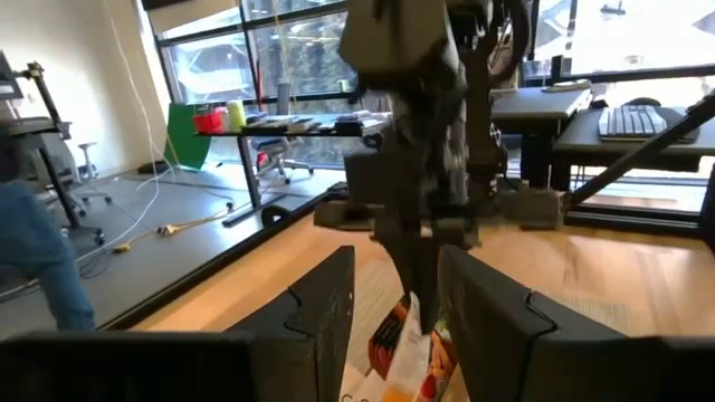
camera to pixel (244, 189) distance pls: Pixel (244, 189) sits about 406.5 cm away.
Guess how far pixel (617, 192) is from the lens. About 72.9 cm from the camera.
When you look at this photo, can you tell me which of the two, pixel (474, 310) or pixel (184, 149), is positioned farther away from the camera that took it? Pixel (184, 149), I'd say.
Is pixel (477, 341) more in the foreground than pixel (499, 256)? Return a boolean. True
